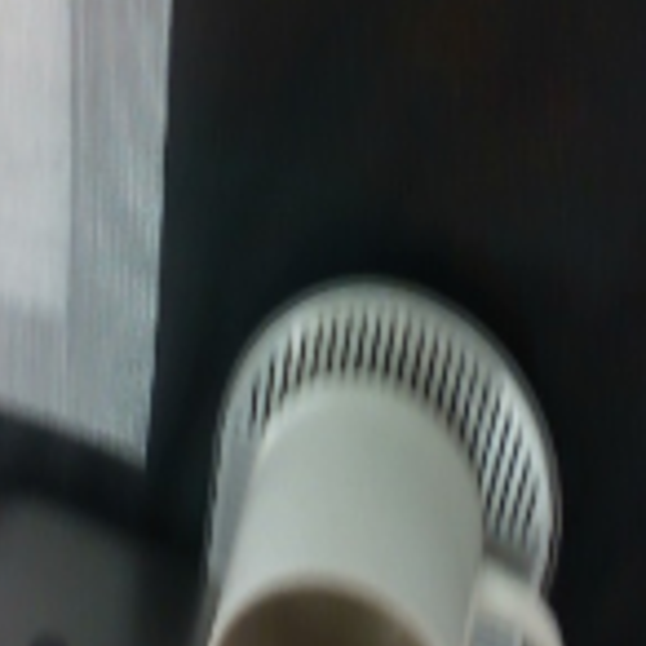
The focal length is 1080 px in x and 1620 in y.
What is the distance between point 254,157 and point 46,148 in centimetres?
9.1

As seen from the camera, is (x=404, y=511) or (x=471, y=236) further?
(x=471, y=236)

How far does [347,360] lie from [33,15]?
15.6 centimetres

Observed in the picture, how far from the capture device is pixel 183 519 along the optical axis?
1.676 ft

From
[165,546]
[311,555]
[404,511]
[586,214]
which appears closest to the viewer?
[311,555]

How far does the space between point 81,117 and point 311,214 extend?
9.9 centimetres

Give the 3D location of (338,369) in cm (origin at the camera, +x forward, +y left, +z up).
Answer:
(43.9, -0.6, -1.3)

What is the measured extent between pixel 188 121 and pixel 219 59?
23 mm

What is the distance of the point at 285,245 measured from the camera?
1.490 feet

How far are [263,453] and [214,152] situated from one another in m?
0.085

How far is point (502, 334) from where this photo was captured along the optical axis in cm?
44.9

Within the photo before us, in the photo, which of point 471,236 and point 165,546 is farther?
point 165,546

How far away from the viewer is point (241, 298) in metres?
0.467

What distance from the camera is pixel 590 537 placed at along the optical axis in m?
0.473

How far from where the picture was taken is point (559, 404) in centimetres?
45.5

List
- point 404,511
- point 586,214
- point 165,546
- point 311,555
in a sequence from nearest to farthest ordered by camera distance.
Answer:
1. point 311,555
2. point 404,511
3. point 586,214
4. point 165,546

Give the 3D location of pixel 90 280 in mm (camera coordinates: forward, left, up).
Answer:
(481, 102, 12)

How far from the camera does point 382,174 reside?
1.427 ft

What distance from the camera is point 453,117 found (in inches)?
16.59

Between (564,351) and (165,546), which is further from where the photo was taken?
(165,546)

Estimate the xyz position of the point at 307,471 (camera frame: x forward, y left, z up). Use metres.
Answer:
(0.409, 0.006, -0.037)

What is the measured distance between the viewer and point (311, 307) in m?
0.435

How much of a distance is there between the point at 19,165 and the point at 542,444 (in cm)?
23.3
